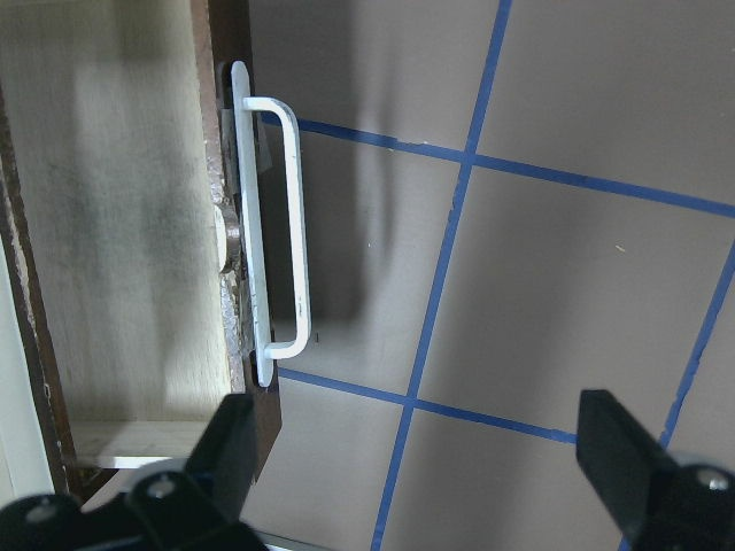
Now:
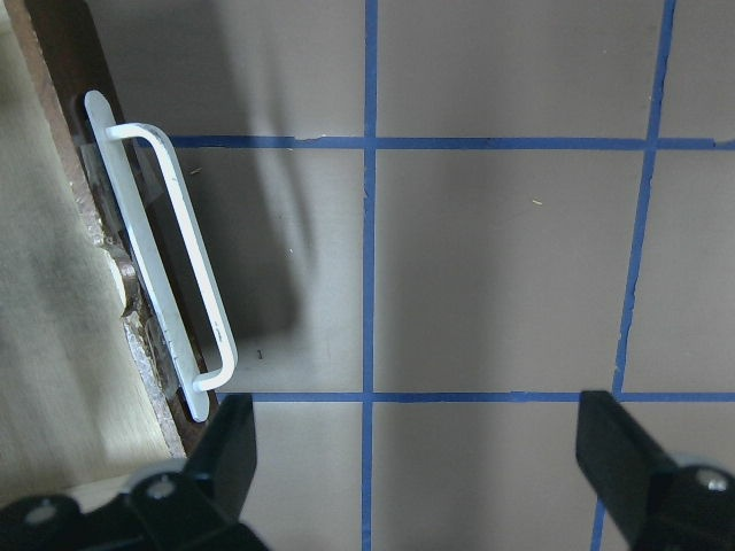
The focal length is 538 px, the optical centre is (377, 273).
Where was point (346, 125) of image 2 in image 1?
[449, 137]
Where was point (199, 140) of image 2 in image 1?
[307, 125]
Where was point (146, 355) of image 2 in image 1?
[234, 313]
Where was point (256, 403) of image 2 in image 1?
[303, 384]
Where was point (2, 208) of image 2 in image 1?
[128, 151]
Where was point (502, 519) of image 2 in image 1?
out of view
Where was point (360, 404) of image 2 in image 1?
[401, 407]
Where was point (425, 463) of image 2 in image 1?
[451, 479]
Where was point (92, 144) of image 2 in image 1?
[229, 109]
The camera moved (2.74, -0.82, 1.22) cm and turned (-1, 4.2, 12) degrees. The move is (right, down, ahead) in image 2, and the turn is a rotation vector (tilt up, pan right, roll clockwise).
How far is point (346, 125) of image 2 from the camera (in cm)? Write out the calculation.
Same point in image 1: (449, 137)
Lens distortion: small
With the camera's turn undone = (449, 137) rotated by (1, -4.2, -12) degrees = (379, 120)
Disparity in x = 379 - 346 = 33 px
Pixels from centre = 379 - 377 = 2 px
Depth = (focal length * move right - pixels from centre * move ahead) / disparity = (538 * 2.74 - 2 * 1.22) / 33 = (1474.12 - 2.44) / 33 = 1471.68 / 33 = 44.6 cm
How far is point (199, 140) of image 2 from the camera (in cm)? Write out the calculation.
Same point in image 1: (307, 125)
Lens distortion: small
With the camera's turn undone = (307, 125) rotated by (1, -4.2, -12) degrees = (235, 135)
Disparity in x = 235 - 199 = 36 px
Pixels from centre = 235 - 377 = -142 px
Depth = (focal length * move right - pixels from centre * move ahead) / disparity = (538 * 2.74 - (-142) * 1.22) / 36 = (1474.12 - (-173.24)) / 36 = 1647.36 / 36 = 45.8 cm
